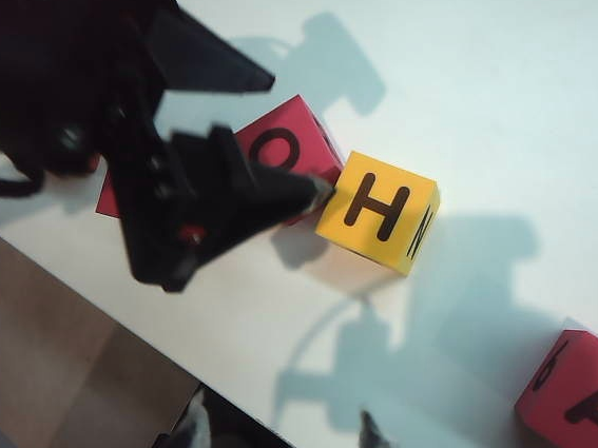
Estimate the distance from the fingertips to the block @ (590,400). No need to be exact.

18 centimeters

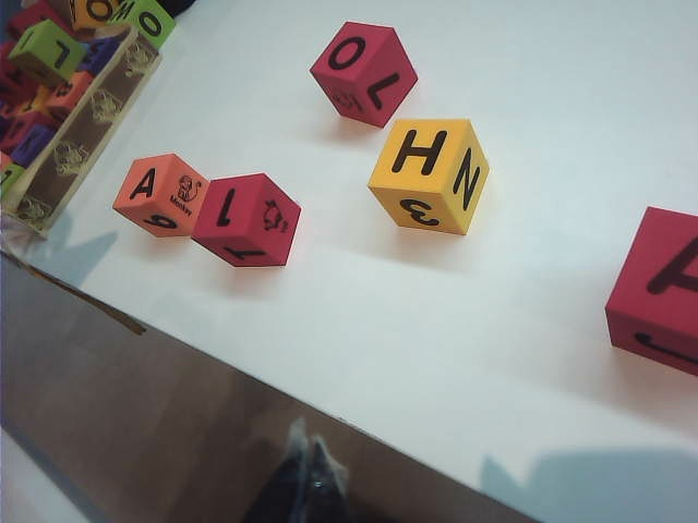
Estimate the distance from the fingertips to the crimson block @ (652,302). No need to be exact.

17 centimeters

